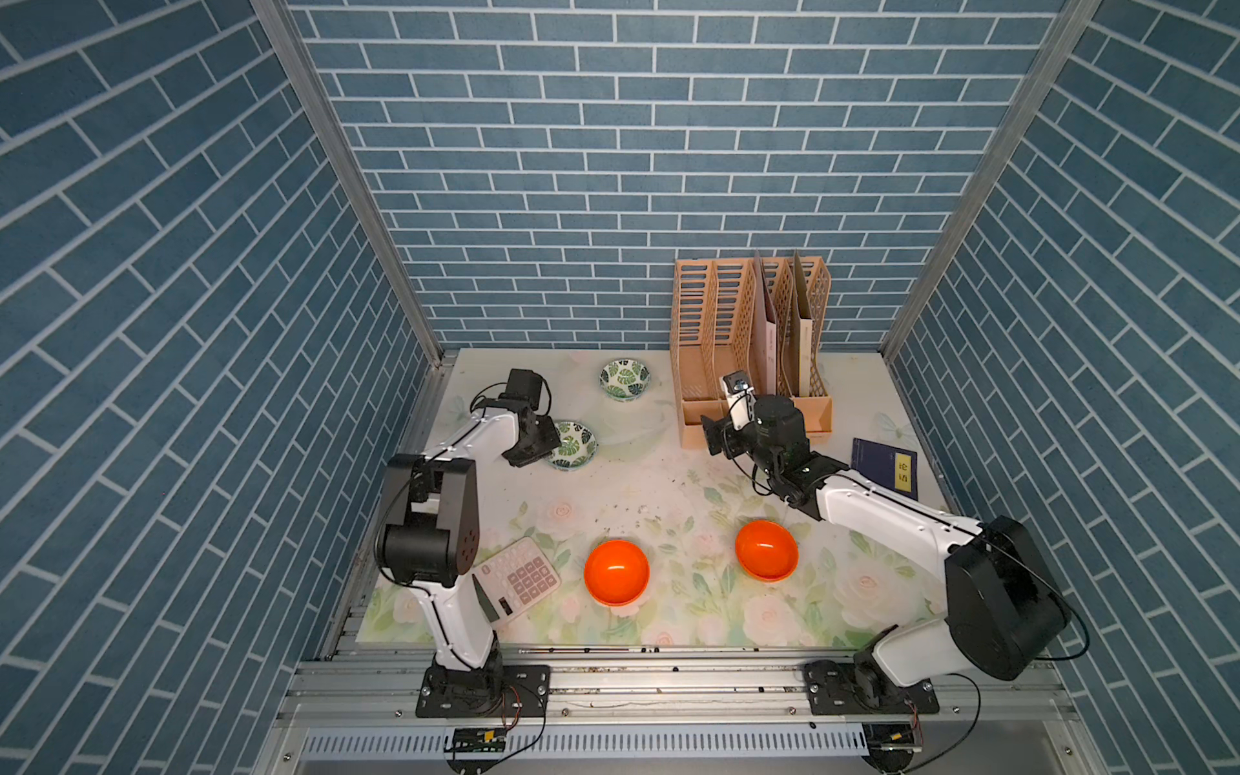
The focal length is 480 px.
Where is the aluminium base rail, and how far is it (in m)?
(357, 696), 0.768 m
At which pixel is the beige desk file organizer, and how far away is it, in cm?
(732, 317), 116.7 cm
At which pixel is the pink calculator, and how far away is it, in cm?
(511, 579), 84.7 cm
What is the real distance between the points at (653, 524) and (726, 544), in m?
0.147
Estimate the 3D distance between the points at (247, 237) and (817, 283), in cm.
103.9
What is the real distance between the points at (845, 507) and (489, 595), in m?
0.600
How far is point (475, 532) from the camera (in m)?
0.544
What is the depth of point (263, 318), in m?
0.702
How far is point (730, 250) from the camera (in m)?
1.043
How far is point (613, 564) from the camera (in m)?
0.853
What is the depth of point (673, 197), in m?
0.942
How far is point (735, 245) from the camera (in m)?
1.024
